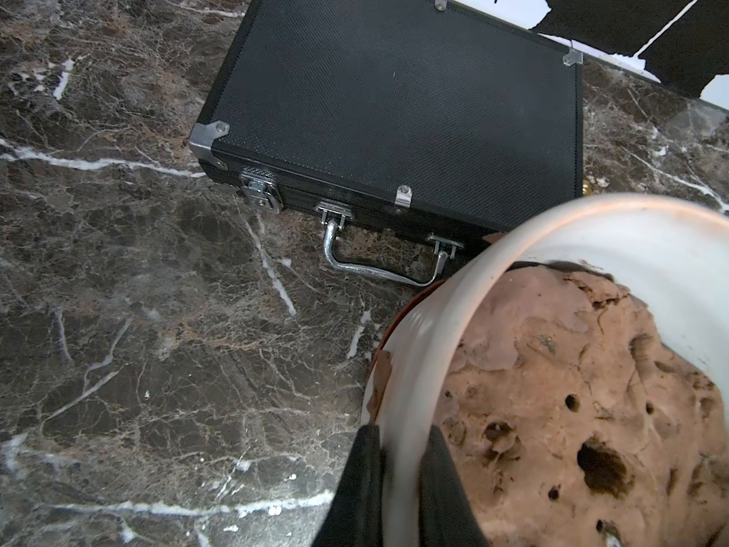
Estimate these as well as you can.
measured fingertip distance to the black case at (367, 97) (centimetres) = 23
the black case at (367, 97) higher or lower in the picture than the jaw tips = higher
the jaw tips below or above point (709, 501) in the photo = above
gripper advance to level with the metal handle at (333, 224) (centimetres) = 17
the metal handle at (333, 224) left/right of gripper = left
